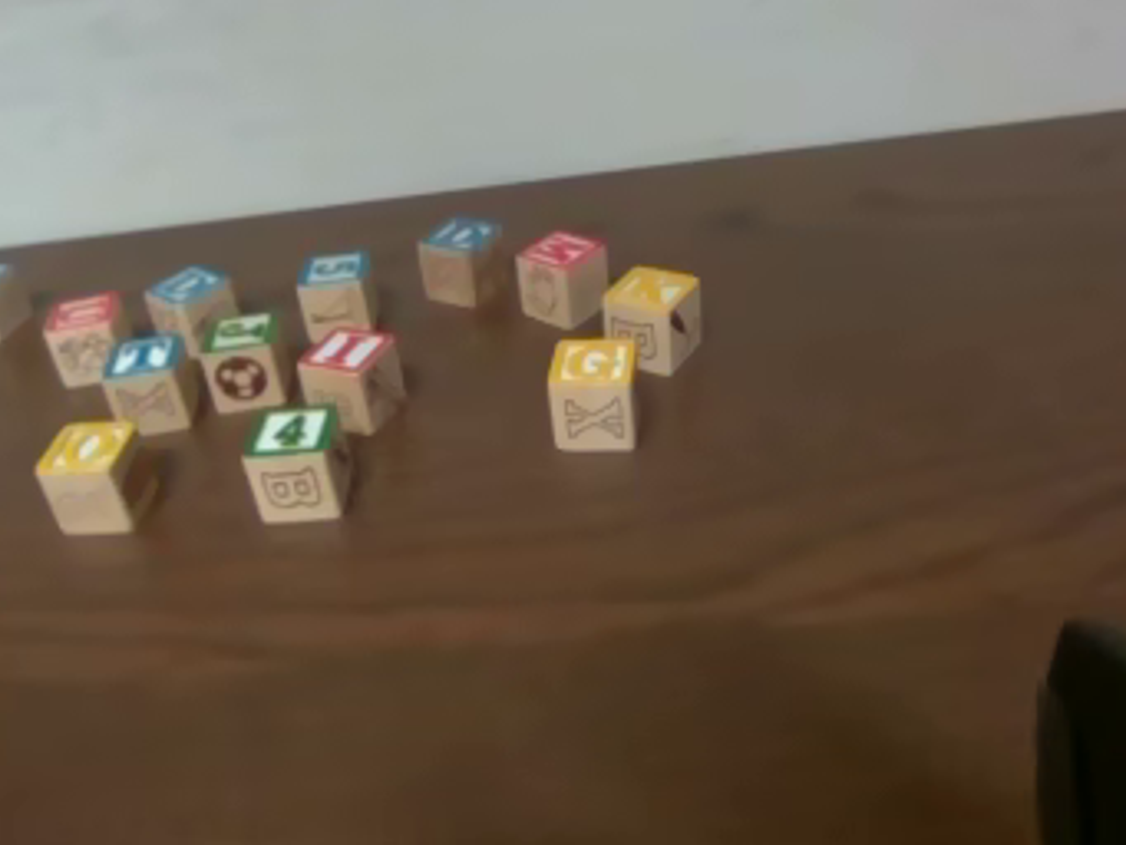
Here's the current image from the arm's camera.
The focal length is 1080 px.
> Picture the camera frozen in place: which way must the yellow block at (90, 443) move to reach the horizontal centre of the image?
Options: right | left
right
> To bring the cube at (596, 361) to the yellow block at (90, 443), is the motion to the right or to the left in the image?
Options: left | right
left
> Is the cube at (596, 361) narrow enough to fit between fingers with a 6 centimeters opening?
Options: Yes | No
Yes
